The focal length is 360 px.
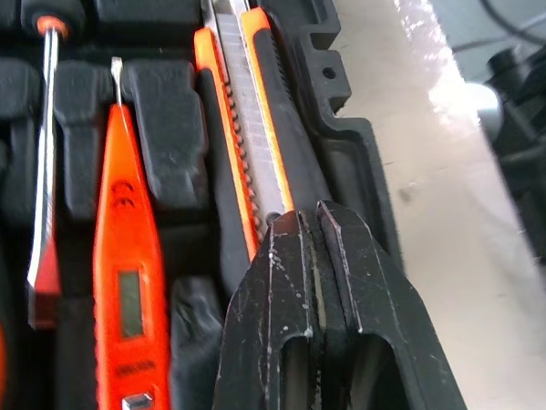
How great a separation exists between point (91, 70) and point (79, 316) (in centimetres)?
7.1

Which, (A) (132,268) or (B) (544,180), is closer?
(A) (132,268)

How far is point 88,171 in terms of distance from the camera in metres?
0.101

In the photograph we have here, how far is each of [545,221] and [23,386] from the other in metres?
0.303

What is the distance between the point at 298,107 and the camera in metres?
0.120

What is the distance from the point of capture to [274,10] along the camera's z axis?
0.424ft

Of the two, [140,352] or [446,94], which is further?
[446,94]

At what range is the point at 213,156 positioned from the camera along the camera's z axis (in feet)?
0.369

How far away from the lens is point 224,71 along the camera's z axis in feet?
0.399

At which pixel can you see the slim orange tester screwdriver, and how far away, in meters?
(123, 273), 0.093 meters

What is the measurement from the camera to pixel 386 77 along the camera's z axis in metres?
0.161

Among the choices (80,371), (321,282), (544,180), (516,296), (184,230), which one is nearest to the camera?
(321,282)

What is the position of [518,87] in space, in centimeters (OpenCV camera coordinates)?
(27.0, -13.0, 38.8)

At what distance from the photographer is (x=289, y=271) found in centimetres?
6.5

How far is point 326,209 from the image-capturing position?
9.4 centimetres

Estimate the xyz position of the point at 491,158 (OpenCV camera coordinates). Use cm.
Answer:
(9.8, -2.1, 15.9)

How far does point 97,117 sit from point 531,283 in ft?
0.559

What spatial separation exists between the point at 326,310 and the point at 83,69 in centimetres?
10.0
